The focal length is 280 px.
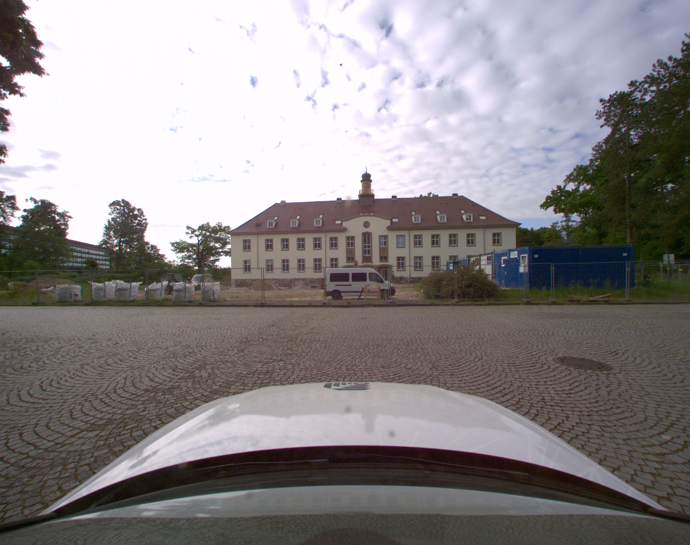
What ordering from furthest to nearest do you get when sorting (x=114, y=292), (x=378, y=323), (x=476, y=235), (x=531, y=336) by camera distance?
(x=476, y=235) → (x=114, y=292) → (x=378, y=323) → (x=531, y=336)

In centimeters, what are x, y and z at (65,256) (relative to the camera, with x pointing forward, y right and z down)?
(6717, -6783, -388)

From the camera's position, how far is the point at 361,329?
7.83m

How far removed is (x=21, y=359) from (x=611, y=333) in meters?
13.2

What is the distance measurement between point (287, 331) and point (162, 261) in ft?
261

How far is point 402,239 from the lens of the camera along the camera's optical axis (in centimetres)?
4878

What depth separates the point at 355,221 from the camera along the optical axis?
1945 inches

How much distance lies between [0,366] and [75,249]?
291 ft

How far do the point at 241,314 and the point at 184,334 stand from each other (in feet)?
12.4

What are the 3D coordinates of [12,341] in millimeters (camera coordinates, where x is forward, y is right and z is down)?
(7244, -8763, 1791)

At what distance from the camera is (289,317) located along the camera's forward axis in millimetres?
10508

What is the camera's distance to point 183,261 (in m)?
73.8

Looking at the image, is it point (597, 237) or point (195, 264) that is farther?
point (195, 264)

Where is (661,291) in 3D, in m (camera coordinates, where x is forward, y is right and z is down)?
(15.57, 17.45, 1.05)

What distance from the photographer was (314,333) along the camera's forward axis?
741 cm

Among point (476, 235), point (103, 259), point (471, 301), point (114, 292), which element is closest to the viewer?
point (471, 301)

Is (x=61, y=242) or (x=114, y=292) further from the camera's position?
(x=61, y=242)

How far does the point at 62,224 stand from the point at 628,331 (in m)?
106

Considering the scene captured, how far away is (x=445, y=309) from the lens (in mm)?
12459

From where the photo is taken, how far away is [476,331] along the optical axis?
23.7 ft

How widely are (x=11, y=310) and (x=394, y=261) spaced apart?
142 ft

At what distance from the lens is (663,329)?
7259 mm

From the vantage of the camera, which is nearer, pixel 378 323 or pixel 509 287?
pixel 378 323
